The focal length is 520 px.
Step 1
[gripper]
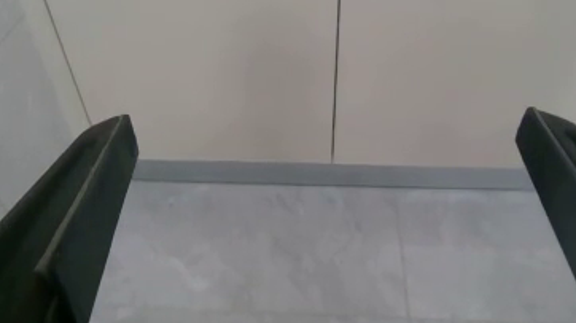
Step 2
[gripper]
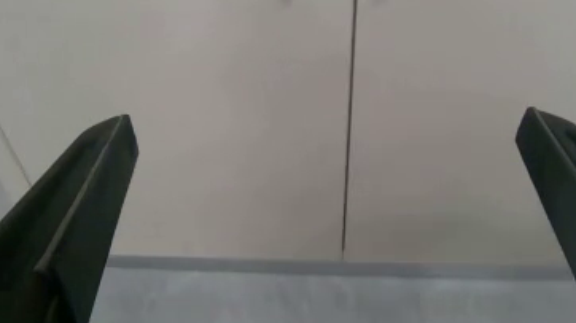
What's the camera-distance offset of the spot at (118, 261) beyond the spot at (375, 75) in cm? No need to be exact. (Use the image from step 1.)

Approximately 16 cm

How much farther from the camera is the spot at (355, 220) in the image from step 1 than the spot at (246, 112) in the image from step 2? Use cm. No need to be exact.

43 cm

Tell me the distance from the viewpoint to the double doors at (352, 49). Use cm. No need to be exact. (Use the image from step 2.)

Approximately 50 cm

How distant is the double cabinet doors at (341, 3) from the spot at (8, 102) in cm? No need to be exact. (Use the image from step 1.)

Approximately 48 cm

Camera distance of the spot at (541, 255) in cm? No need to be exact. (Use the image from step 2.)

Approximately 72 cm

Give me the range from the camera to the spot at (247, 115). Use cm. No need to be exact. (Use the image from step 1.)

Approximately 85 cm

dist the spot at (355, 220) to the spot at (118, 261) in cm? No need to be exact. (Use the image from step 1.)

Approximately 45 cm

